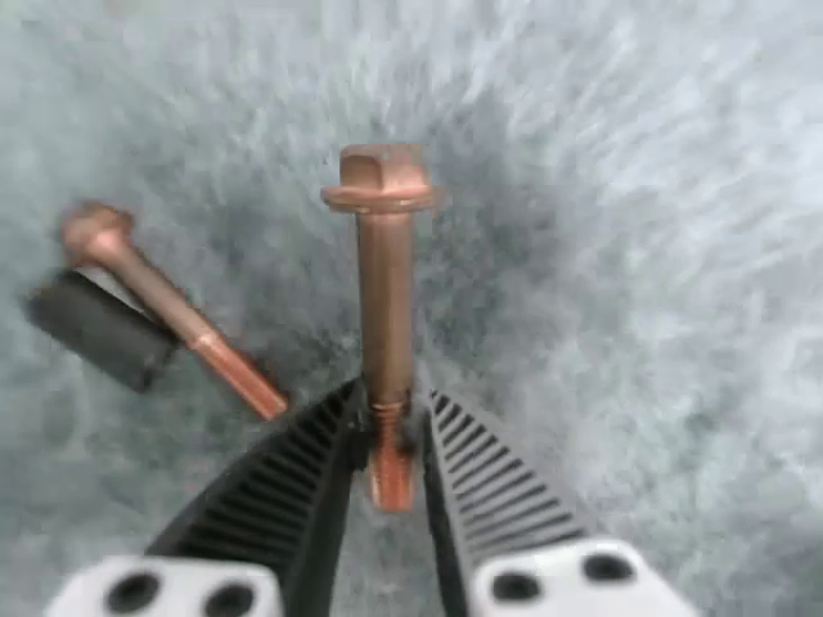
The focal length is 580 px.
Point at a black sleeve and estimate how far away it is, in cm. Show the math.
Location: (94, 332)
Endpoints: (42, 287), (162, 367)
Span in pixels = √((162 − 42)² + (367 − 287)²) = 144 px
Physical span ≈ 4.0 cm
Depth = focal length × physical span ÷ span in pixels = 580 × 4.0 ÷ 144 = 16.1 cm
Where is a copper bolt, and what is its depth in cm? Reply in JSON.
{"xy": [383, 270], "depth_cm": 10.6}
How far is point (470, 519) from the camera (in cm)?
8.7
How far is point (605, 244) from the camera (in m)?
0.161
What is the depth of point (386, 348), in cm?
11.3
